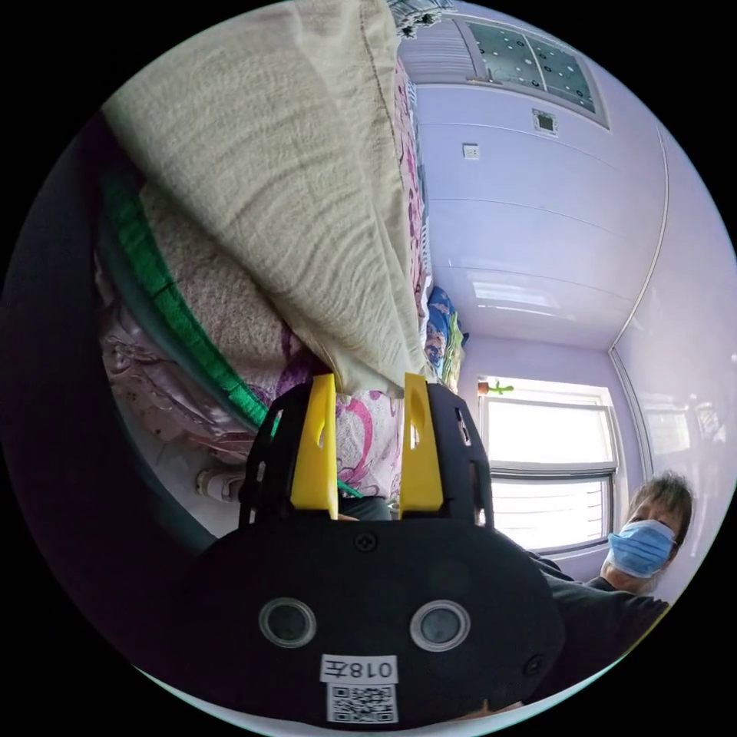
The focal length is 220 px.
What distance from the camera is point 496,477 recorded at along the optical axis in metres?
1.52

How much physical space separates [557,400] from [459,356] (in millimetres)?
1189

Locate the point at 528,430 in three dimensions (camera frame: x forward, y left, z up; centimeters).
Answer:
(157.8, -139.4, -47.2)

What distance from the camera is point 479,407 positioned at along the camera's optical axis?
1.77 meters

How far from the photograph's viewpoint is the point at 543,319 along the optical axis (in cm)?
170.4

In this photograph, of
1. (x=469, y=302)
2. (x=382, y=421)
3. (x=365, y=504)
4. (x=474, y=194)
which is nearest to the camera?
(x=382, y=421)

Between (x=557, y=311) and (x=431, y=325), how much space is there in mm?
1462

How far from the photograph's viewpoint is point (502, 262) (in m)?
1.45

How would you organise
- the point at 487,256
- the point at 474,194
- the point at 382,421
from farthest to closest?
the point at 487,256, the point at 474,194, the point at 382,421

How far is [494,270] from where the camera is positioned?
1528mm

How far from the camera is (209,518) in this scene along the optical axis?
545mm

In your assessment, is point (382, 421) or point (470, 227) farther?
point (470, 227)

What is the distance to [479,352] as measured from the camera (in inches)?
79.48

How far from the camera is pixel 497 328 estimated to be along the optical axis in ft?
6.49

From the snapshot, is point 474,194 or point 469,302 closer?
point 474,194

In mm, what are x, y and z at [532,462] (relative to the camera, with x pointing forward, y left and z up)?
(1439, -1365, -722)

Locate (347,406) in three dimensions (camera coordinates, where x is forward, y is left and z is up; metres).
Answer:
(0.275, 0.030, -0.038)

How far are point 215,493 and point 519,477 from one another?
2.05 meters

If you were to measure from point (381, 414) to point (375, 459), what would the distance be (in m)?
0.14

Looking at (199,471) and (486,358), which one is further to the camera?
(486,358)

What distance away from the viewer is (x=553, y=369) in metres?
1.74

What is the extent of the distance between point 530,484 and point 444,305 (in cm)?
170.5

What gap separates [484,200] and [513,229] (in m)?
0.32
